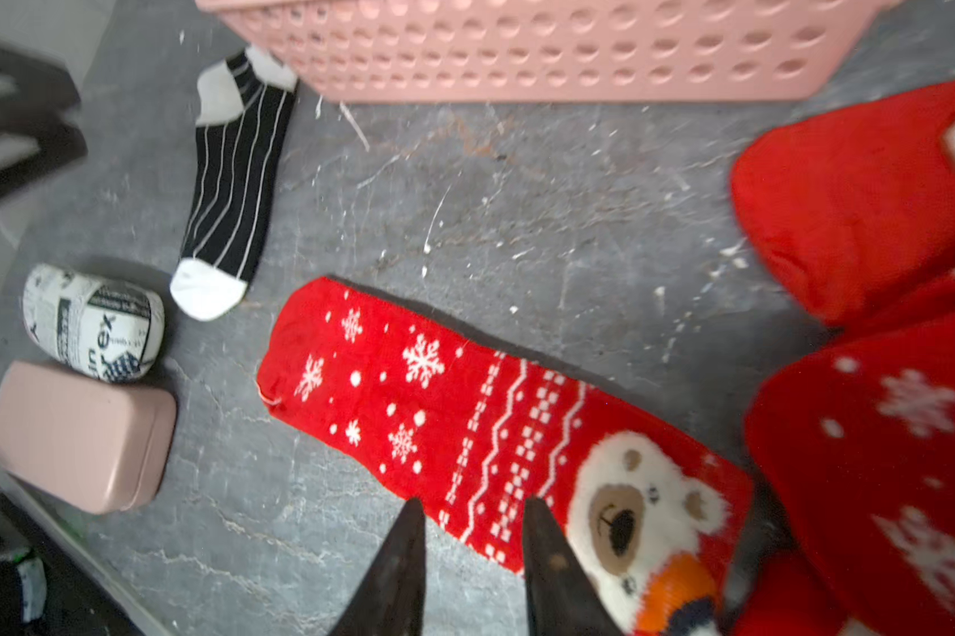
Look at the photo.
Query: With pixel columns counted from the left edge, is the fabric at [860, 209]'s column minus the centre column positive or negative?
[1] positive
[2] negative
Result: [1]
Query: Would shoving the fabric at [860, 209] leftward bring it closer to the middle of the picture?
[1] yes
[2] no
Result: [1]
